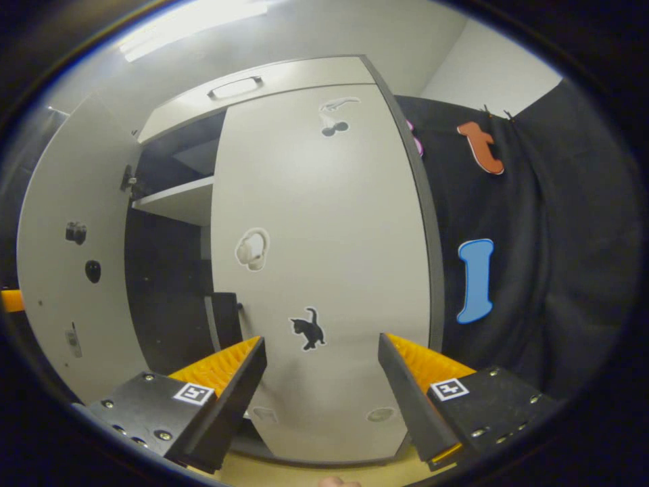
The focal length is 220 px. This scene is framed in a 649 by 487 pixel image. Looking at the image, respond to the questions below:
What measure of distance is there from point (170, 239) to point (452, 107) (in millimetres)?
1032

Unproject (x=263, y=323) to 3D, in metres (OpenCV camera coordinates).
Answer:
(-0.067, 0.100, 0.217)

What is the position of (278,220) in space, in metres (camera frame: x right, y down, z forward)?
(-0.049, -0.028, 0.226)

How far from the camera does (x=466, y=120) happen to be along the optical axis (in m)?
0.552

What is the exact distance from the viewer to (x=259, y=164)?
236mm

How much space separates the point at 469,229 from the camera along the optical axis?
531 millimetres

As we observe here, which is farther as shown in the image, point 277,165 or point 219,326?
point 277,165

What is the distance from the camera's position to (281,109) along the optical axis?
24.7cm

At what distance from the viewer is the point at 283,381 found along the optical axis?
0.689 ft

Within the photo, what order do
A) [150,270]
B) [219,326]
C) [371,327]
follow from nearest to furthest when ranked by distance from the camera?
1. [219,326]
2. [371,327]
3. [150,270]

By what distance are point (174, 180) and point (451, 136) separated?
0.819 metres

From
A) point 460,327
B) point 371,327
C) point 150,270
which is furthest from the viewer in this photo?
point 460,327

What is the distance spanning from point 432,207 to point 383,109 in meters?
0.167

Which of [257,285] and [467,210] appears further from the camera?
[467,210]

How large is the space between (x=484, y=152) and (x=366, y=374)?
787 mm

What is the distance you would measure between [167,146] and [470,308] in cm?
91.6

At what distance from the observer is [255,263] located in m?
0.222

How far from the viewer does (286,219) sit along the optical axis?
0.741 feet

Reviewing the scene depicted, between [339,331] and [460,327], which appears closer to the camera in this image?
[339,331]

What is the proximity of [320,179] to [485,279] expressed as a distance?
0.607 m

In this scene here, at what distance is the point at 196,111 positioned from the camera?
0.266 m

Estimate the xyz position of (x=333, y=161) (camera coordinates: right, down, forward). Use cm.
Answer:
(1.1, -10.6, 23.0)

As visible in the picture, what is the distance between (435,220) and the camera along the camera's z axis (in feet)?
0.690
